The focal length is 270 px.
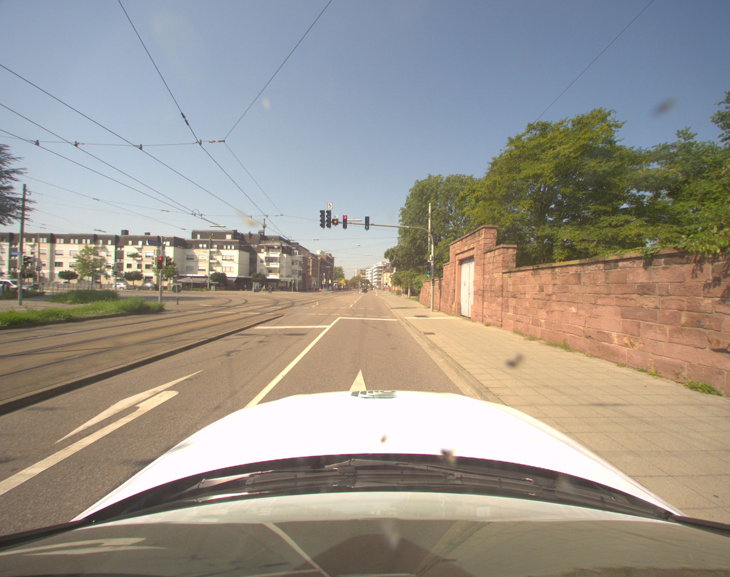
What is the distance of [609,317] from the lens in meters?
5.07

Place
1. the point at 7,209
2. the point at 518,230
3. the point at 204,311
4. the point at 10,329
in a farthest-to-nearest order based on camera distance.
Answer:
the point at 7,209 > the point at 518,230 > the point at 204,311 > the point at 10,329

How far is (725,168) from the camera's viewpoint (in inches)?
112

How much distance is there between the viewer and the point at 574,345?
5.94m

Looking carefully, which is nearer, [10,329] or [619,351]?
[619,351]

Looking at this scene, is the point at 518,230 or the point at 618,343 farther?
the point at 518,230

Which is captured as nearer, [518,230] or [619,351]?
[619,351]

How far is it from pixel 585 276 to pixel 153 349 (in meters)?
9.67

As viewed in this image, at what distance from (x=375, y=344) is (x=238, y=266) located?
2745 inches

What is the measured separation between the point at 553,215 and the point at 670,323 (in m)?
12.5

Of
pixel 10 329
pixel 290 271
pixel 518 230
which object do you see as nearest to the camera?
pixel 10 329

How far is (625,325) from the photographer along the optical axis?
186 inches

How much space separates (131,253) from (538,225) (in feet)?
270

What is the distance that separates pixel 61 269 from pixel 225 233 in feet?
122

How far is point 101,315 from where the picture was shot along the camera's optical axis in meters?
12.0

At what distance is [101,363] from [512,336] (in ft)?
31.0

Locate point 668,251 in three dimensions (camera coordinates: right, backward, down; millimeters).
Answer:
(4528, -3998, -548)

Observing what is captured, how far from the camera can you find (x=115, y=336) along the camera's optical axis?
826 centimetres

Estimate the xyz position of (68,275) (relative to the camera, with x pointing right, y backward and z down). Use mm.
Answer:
(-66751, -62915, -2813)

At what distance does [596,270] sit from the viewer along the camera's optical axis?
5367 millimetres

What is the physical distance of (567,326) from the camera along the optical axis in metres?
6.14

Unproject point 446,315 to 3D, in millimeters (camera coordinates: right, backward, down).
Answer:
(4363, -14577, 1402)

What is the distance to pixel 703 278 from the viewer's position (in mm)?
3627
